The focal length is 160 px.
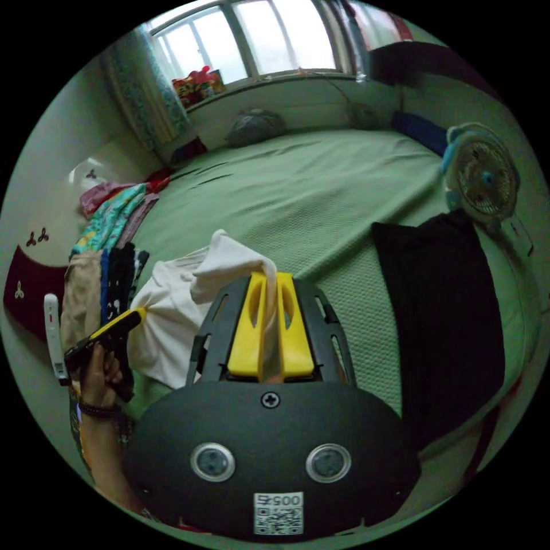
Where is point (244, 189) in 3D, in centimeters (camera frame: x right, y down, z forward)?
(-10.6, -29.8, 48.3)

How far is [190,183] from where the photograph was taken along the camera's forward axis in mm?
716

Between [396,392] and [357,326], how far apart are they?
0.119 metres

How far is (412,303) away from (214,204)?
1.918 feet

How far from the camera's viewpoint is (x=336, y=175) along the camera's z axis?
16.62 inches

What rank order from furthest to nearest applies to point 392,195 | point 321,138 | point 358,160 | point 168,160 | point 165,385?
point 168,160 > point 321,138 > point 358,160 > point 392,195 > point 165,385

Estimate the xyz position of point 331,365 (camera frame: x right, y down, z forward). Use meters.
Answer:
(0.023, 0.037, 0.060)

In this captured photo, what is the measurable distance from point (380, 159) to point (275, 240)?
1.923 ft

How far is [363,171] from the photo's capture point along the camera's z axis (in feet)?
1.367

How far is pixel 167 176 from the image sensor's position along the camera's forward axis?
0.887 m

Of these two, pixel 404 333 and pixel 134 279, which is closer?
pixel 404 333

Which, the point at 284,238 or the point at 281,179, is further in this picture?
the point at 281,179

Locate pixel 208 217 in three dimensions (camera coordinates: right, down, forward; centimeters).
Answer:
(-20.7, -18.6, 44.2)

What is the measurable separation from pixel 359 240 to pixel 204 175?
858 millimetres

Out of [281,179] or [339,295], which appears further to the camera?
[281,179]

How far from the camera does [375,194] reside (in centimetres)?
34.0

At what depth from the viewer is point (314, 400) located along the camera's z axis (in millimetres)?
44

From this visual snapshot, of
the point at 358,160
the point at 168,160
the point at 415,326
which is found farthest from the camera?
the point at 168,160

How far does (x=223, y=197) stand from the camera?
0.489 m

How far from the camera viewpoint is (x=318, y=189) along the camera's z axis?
15.25 inches

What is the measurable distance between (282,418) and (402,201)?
1.428ft

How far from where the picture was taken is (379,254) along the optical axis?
248mm

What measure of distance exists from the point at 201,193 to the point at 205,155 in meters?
0.790
